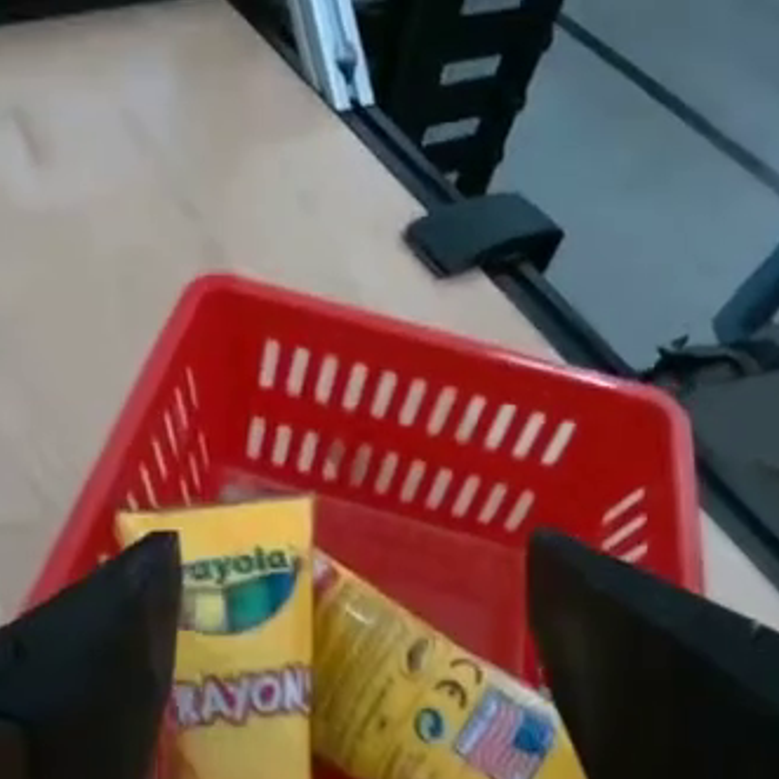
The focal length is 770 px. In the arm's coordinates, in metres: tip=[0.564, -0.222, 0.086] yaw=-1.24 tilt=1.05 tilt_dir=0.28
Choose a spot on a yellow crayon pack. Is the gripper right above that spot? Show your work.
Yellow crayon pack: at (241, 688)
Spot straight below the gripper: (321, 643)
Gap right in the image ≈ -0.014 m
Gap up in the image ≈ -0.012 m
Image right, in the arm's axes = (cos(yaw), sin(yaw)) = (cos(-1.24), sin(-1.24)) = (0.325, -0.946)
Image up, in the arm's axes = (-sin(yaw), cos(yaw)) = (0.946, 0.325)
Move = gap right · image right + gap up · image up = -0.014 · (0.325, -0.946) + (-0.012) · (0.946, 0.325) = (-0.016, 0.009) m
Goal = tip + move = (0.564, -0.222) + (-0.016, 0.009) = (0.548, -0.213) m
Distance to move = √((-0.016)² + 0.009²) = 0.018 m
Lined up (within 0.02 m)? 0.018 < 0.02, so yes
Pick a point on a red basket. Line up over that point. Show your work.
Red basket: at (455, 441)
Spot straight below the gripper: (321, 643)
Gap right in the image ≈ 0.037 m
Gap up in the image ≈ 0.058 m
Image right, in the arm's axes = (cos(yaw), sin(yaw)) = (cos(-1.24), sin(-1.24)) = (0.325, -0.946)
Image up, in the arm's axes = (-sin(yaw), cos(yaw)) = (0.946, 0.325)
Move = gap right · image right + gap up · image up = 0.037 · (0.325, -0.946) + 0.058 · (0.946, 0.325) = (0.067, -0.016) m
Goal = tip + move = (0.564, -0.222) + (0.067, -0.016) = (0.631, -0.238) m
Distance to move = √(0.067² + (-0.016)²) = 0.069 m
Lined up before moving (within 0.02 m)? 0.069 ≥ 0.02, so no
